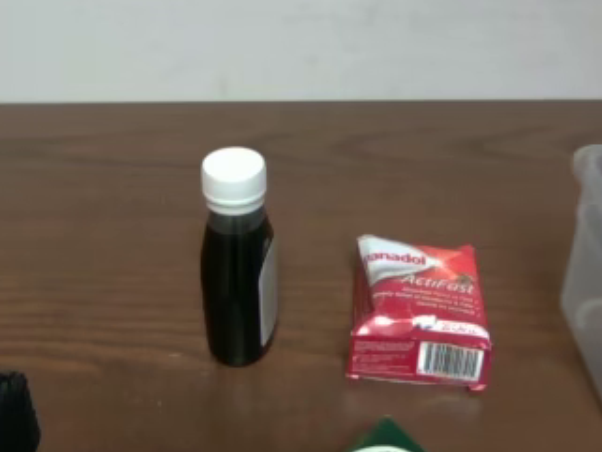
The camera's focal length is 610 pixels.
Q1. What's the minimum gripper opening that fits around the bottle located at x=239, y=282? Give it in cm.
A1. ~3.6 cm

